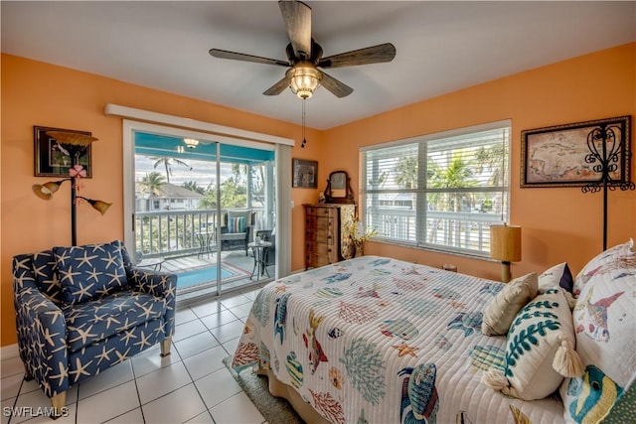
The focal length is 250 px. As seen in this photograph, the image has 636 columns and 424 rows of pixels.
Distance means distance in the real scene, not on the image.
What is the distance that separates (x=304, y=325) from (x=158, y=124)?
2.76m

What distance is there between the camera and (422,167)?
3.31 metres

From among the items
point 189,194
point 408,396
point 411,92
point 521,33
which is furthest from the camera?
point 189,194

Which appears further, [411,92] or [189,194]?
[189,194]

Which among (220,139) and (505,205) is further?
(220,139)

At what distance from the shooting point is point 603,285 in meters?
1.03

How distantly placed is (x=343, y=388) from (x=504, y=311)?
86cm

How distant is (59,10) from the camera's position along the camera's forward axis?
167cm

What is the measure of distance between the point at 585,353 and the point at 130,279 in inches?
118

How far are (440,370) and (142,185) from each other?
11.7 feet

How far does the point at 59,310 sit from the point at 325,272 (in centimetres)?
183

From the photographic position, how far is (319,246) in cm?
412

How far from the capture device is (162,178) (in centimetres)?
338

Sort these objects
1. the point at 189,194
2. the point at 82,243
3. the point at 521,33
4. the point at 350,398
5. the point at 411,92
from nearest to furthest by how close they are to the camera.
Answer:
the point at 350,398, the point at 521,33, the point at 82,243, the point at 411,92, the point at 189,194

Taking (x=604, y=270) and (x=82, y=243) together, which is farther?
(x=82, y=243)

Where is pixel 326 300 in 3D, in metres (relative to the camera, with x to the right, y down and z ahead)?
(0.05, 0.57, 1.63)

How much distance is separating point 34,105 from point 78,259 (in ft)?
4.70

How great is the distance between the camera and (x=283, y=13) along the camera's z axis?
1.39m

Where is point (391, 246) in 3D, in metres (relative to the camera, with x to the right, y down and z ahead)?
(1.06, 0.50, 3.65)

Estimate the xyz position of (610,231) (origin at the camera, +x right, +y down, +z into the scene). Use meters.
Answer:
(2.41, 0.16, 2.08)

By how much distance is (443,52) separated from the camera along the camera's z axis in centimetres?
214

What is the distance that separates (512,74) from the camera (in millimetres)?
2518

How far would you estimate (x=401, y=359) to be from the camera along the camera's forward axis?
108 cm
